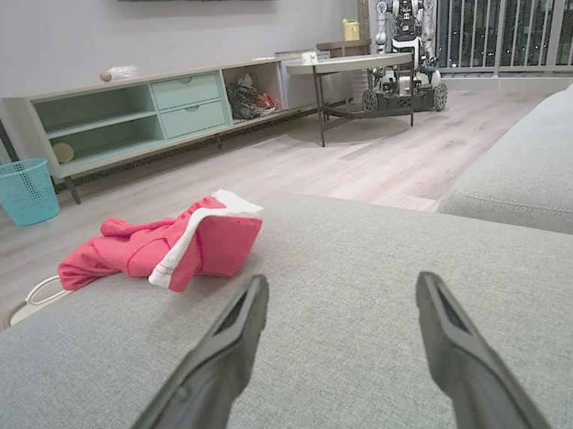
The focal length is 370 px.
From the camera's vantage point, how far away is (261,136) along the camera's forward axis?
2.876 meters

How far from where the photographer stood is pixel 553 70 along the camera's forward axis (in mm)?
3247

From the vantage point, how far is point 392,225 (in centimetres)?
43.9

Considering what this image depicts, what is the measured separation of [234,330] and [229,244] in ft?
0.923

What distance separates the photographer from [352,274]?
1.120ft

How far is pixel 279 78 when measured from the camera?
2.742 metres

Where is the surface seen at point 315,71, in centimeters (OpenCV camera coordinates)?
(17.9, -83.7, 226.5)

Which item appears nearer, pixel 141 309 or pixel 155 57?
pixel 141 309

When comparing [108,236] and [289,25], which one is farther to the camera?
[289,25]

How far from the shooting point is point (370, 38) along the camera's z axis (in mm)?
3328

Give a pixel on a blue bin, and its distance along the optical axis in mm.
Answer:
(21, 189), 1785 mm

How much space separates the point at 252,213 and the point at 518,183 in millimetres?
455

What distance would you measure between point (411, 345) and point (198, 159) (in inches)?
94.53

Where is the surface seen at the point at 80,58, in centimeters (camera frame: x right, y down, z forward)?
(-109.2, -82.8, 220.0)

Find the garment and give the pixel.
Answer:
[172, 246]

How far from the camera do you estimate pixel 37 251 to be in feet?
5.100

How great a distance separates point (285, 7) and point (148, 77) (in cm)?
148.9

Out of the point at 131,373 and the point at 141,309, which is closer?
the point at 131,373

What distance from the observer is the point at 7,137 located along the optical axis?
6.774ft
